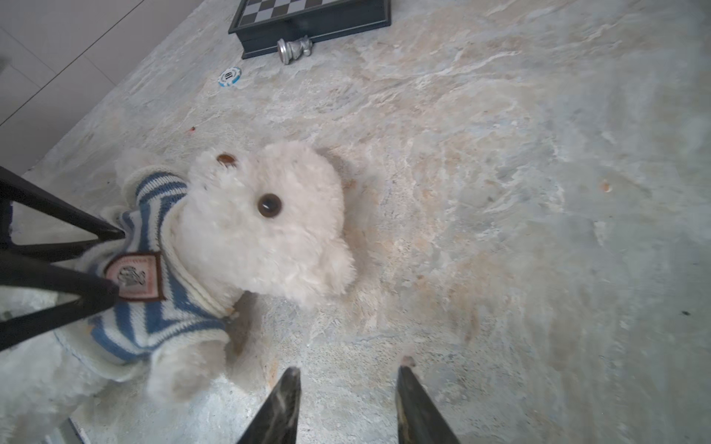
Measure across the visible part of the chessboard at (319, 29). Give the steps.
Real size ≈ 22.1 cm
Edge pixels: (230, 29), (373, 29)
Size in the image = 373 - 230 = 143 px
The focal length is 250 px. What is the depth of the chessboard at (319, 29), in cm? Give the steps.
Distance = focal length · real size / size in the image = 250 · 22.1 / 143 = 38.6 cm
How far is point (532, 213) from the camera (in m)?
0.213
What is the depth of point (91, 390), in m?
0.190
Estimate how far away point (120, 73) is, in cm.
54.8
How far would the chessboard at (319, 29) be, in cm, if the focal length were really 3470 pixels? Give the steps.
Distance = focal length · real size / size in the image = 3470 · 22.1 / 143 = 536.3 cm
